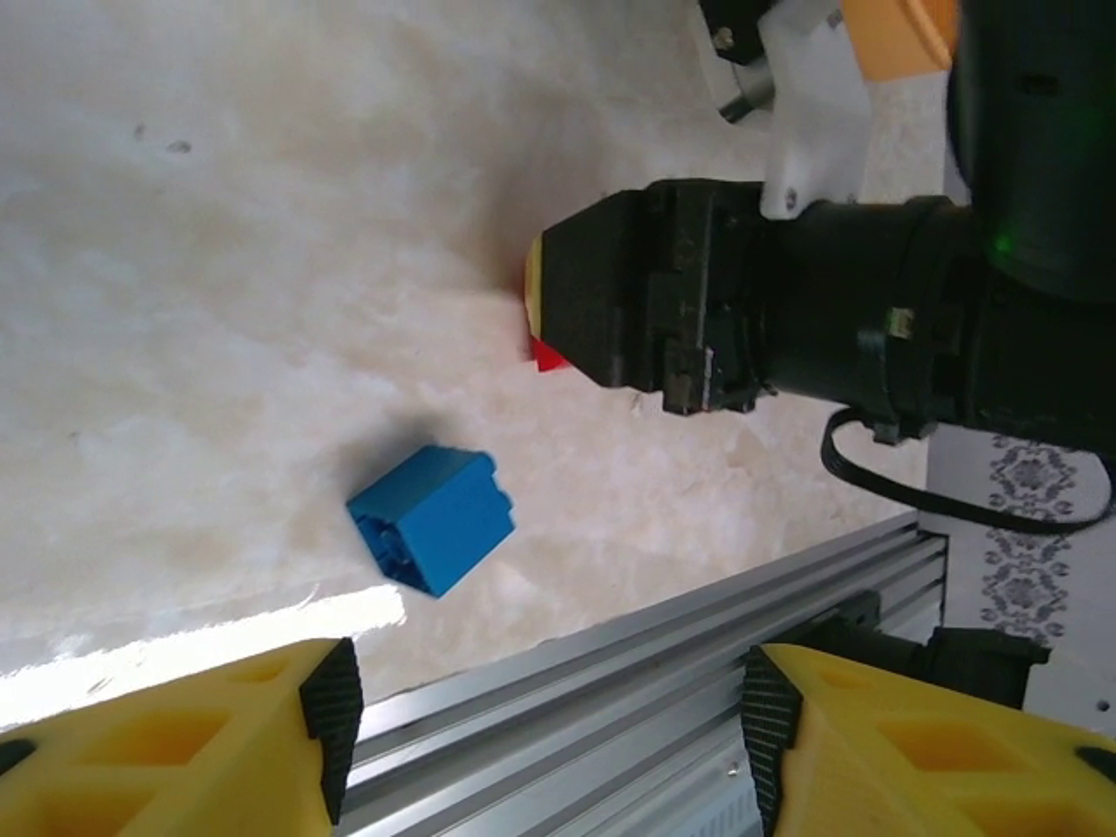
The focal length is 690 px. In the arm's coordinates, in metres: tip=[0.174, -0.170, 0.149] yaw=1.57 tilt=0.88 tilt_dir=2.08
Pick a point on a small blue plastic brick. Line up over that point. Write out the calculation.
Small blue plastic brick: pixel (436, 515)
Going straight down, the gripper lands at: (188, 520)
Gap right in the image ≈ 0.062 m
Gap up in the image ≈ -0.002 m
Image right, in the arm's axes = (cos(yaw), sin(yaw)) = (cos(1.57), sin(1.57)) = (0.001, 1.000)
Image up, in the arm's axes = (-sin(yaw), cos(yaw)) = (-1.000, 0.001)
Move = gap right · image right + gap up · image up = 0.062 · (0.001, 1.000) + (-0.002) · (-1.000, 0.001) = (0.002, 0.062) m
Goal = tip + move = (0.174, -0.170) + (0.002, 0.062) = (0.176, -0.108) m
Distance to move = √(0.002² + 0.062²) = 0.062 m
Lined up to begin with (within 0.02 m)? 0.062 ≥ 0.02, so no
